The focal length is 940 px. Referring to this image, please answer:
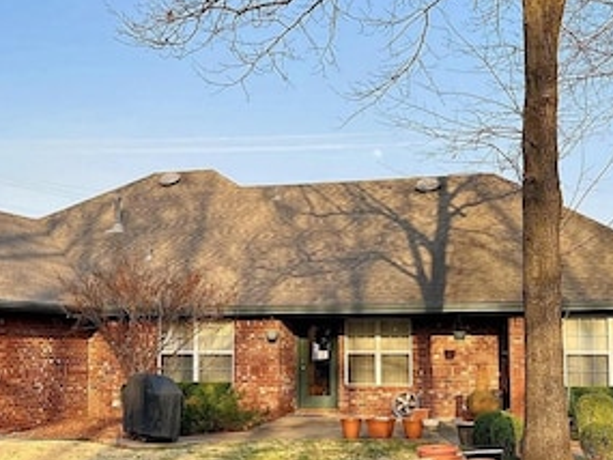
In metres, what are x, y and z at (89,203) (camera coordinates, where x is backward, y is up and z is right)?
(-24.38, 0.69, -5.66)

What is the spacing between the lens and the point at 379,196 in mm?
22713

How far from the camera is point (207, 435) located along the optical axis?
53.5ft

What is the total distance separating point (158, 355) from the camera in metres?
17.1

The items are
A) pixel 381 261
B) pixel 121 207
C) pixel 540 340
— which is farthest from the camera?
pixel 121 207

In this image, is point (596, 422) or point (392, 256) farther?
point (392, 256)

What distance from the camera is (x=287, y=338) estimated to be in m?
19.1

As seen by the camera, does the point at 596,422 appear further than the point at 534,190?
Yes

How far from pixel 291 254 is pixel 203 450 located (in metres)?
7.20

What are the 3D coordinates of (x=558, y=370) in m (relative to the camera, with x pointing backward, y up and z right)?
(-9.32, -1.40, 2.49)

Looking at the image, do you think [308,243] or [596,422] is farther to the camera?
[308,243]

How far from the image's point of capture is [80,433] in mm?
16559

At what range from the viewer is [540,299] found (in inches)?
370

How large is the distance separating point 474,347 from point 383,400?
2.15 meters

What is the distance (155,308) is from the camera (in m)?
16.5

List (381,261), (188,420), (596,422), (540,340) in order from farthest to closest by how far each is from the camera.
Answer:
(381,261)
(188,420)
(596,422)
(540,340)

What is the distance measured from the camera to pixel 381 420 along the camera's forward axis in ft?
51.2

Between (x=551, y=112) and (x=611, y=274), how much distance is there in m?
9.45

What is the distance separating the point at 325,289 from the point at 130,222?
6424 millimetres

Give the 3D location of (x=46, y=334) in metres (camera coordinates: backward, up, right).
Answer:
(-18.40, -2.07, -5.15)

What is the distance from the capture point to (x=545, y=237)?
9436mm

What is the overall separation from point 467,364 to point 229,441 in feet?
18.4

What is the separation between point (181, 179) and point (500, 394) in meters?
10.4
